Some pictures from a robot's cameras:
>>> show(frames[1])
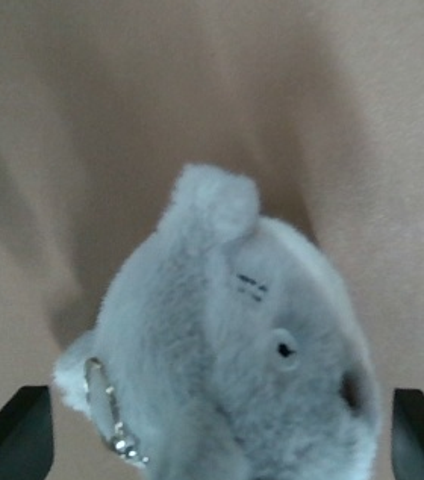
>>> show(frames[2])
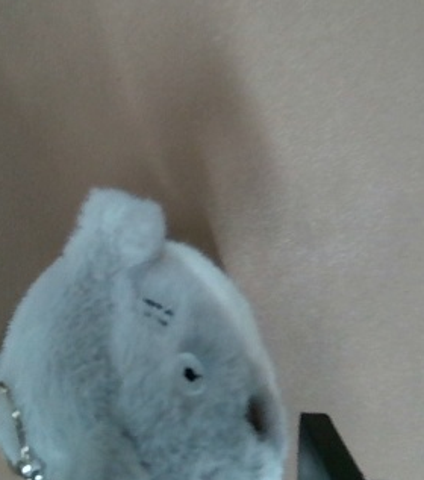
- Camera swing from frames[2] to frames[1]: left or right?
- left
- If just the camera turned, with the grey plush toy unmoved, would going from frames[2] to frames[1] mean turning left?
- yes
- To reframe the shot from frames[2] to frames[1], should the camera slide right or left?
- left
